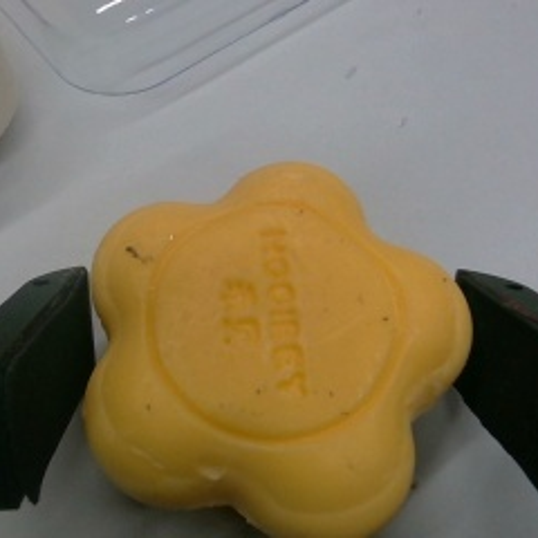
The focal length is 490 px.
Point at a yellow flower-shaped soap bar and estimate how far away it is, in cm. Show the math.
Position in the image: (290, 328)
Edge pixels: (94, 300), (444, 389)
Span in pixels = sqrt((444 - 94)^2 + (389 - 300)^2) = 361 px
Real span ≈ 5.2 cm
Distance from the camera = focal length * real span / span in pixels = 490 * 5.2 / 361 = 7.1 cm
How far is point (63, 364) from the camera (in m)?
0.078
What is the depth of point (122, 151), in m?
0.129
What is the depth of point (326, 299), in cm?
7.4
